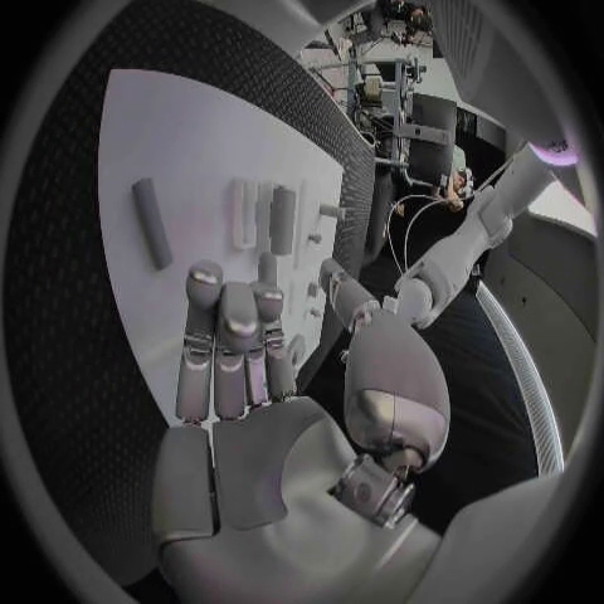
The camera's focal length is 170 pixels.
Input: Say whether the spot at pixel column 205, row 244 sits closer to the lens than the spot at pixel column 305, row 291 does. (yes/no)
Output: yes
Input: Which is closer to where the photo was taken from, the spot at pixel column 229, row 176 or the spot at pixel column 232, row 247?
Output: the spot at pixel column 229, row 176
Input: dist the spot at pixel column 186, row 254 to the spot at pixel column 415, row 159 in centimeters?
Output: approx. 128.3 centimeters
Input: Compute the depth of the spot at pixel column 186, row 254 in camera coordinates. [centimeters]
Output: approx. 12.4 centimeters
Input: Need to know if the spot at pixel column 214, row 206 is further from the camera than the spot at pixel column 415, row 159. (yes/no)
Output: no
